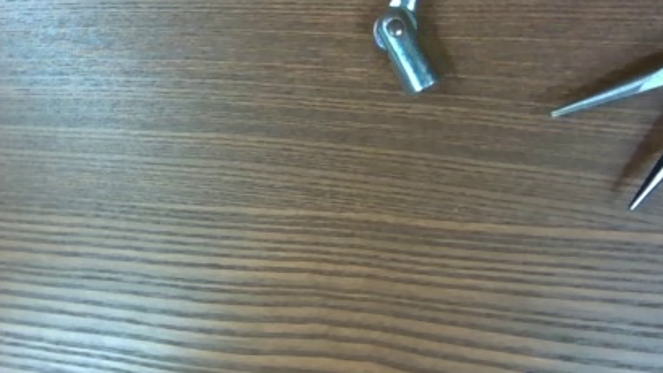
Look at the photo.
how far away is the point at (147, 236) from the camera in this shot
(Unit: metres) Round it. 0.25m
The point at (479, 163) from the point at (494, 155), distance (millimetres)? 7mm
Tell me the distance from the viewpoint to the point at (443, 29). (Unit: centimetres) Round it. 22cm
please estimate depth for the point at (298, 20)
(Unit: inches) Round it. 9in
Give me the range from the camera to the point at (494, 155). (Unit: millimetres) 230mm
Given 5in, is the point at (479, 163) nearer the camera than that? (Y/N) N
